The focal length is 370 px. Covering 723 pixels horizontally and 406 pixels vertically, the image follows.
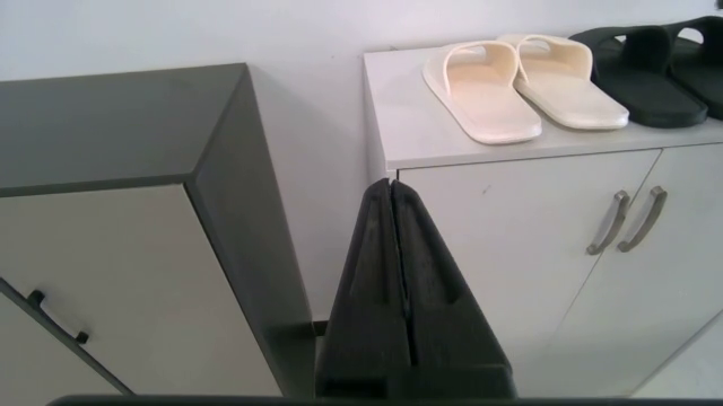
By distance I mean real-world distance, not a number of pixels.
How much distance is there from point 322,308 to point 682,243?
2.594 ft

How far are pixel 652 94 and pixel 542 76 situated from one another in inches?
4.71

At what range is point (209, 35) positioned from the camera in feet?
2.000

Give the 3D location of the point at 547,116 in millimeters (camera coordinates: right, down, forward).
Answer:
(210, -104, 414)

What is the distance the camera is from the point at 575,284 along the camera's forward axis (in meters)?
0.499

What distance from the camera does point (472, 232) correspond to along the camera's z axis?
42.3 cm

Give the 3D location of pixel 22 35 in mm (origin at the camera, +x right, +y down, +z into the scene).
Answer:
(-554, -284, 596)

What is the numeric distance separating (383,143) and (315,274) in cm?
60.5

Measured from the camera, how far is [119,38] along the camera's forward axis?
0.606 metres

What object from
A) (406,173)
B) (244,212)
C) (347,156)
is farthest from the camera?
(347,156)

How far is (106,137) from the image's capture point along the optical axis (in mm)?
446

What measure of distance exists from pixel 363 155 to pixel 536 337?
1.468 feet

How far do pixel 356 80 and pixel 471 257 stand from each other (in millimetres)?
390

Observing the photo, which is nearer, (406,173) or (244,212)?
(406,173)

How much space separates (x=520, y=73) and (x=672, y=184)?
0.209 metres

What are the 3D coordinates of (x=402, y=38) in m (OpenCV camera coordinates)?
(0.070, -0.290, 0.625)

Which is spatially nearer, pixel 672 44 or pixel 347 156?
pixel 672 44

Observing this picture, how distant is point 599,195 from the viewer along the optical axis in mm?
398

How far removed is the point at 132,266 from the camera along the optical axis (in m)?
0.438

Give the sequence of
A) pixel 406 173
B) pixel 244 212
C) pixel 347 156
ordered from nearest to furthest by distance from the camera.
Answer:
1. pixel 406 173
2. pixel 244 212
3. pixel 347 156

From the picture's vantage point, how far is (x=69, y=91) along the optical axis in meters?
0.579

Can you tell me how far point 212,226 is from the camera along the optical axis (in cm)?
41.5
